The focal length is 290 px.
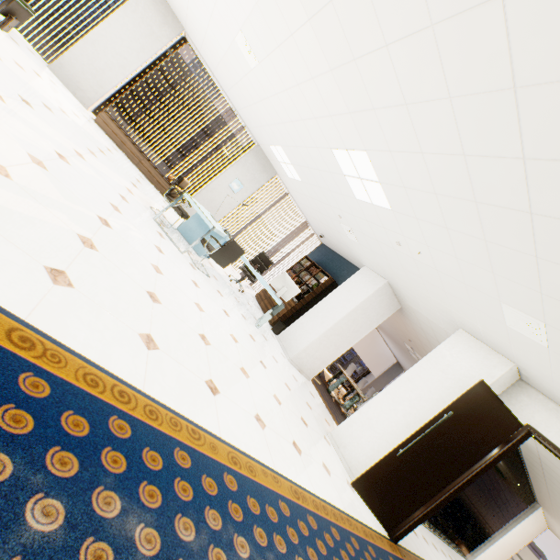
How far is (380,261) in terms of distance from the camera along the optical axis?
6.37 metres

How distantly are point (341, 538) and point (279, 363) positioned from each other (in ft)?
10.7

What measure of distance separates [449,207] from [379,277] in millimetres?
4074

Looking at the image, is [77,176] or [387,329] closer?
[77,176]

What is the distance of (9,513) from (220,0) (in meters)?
6.01

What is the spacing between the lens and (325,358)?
7309mm

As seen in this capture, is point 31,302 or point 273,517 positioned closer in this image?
point 31,302

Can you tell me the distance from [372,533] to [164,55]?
10351 millimetres

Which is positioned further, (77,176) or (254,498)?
(77,176)

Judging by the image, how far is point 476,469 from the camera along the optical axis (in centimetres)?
407

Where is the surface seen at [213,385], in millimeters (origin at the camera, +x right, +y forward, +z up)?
(-616, 2731, -976)

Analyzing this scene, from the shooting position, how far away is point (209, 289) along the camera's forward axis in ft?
16.9

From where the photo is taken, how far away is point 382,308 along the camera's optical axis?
7229mm

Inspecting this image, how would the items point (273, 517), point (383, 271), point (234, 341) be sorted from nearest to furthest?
point (273, 517) → point (234, 341) → point (383, 271)

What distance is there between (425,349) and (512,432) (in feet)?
14.1

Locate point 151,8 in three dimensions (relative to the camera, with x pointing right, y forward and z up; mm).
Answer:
(-2885, 6650, 6121)

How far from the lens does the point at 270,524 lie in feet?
6.54

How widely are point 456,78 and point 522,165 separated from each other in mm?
795

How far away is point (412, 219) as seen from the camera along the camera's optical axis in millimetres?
4003

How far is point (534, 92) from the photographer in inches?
69.1

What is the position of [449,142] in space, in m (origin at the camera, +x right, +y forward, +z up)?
(1.48, 2.56, 1.20)

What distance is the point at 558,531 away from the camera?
387 inches

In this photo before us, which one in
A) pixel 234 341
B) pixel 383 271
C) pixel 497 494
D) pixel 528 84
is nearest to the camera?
pixel 528 84
